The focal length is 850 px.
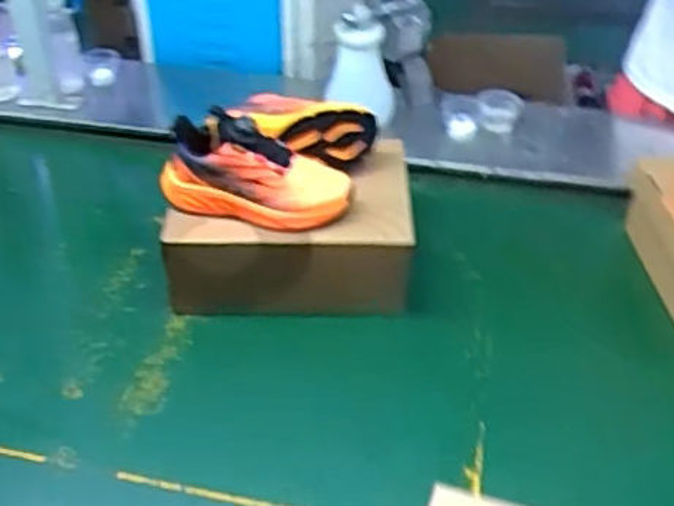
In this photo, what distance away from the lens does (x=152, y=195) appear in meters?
1.219

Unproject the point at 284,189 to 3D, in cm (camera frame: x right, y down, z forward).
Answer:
(-6.1, -7.3, 97.9)

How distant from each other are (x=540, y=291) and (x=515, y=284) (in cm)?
3.2

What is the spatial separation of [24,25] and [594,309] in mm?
1004

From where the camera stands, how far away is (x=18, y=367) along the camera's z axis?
3.152ft

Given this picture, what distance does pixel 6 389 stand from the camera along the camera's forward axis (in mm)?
935

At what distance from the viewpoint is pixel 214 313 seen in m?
1.057

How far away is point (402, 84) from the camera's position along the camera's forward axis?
1.386 meters

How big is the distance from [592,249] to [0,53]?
0.966m

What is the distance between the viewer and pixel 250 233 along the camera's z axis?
0.984 meters

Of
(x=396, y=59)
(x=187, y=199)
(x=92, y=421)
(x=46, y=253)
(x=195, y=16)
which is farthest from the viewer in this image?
(x=195, y=16)

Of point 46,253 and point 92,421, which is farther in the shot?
point 46,253

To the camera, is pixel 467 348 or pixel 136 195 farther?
pixel 136 195

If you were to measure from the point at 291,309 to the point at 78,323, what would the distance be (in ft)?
0.849

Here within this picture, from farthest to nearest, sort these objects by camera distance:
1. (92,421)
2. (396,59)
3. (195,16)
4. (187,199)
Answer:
(195,16), (396,59), (187,199), (92,421)

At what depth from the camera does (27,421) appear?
0.905 m

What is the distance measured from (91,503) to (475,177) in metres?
0.716

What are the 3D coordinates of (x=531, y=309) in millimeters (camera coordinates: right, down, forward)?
(237, 69, 1044)

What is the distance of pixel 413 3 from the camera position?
1252 millimetres

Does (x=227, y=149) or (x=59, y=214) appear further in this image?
(x=59, y=214)

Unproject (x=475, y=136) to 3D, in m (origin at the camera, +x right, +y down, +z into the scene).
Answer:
(0.212, -0.178, 1.309)

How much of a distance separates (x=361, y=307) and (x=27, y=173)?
1.881 feet

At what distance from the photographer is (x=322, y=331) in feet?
3.349
